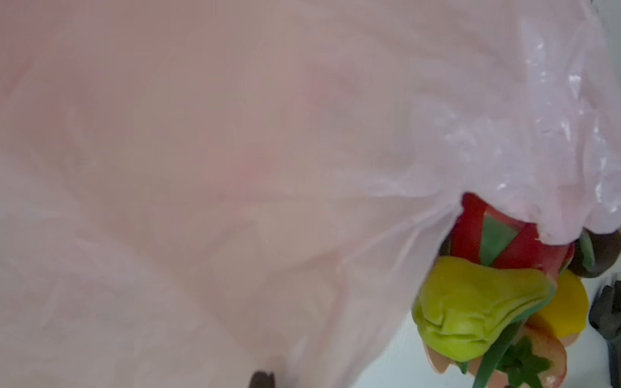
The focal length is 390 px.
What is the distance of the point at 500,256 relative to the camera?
30.9 centimetres

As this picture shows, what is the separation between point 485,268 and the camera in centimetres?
30.2

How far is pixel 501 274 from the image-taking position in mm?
300

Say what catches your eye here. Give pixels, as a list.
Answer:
- dark brown fruit (603,252)
- plastic bag (147,134)

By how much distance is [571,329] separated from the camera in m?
0.38

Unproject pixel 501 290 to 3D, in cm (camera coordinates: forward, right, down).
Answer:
(29.3, 13.6, 6.5)

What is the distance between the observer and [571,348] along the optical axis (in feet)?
1.80

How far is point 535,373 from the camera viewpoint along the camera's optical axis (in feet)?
1.10

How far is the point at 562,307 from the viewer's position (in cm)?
37.4

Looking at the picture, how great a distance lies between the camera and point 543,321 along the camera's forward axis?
0.36 metres
